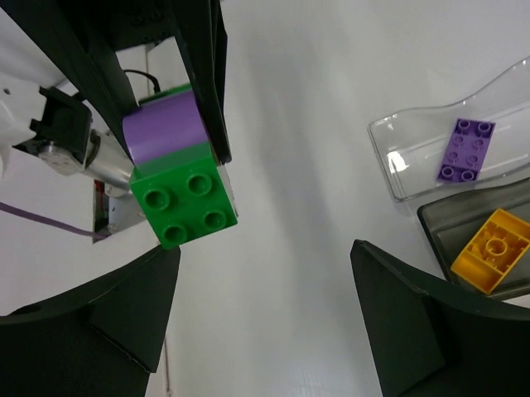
(1) Which side of the image would the green lego at [177, 188] move toward on its way to the purple brick at [464, 156], the left or the right?
Solution: right
(2) In camera depth, does carrying the green lego at [177, 188] to the purple brick at [464, 156] take it farther from the lens or closer to the lens?
Solution: farther
(3) Is the green lego at [177, 188] slimmer than 0.7 inches?
Solution: no
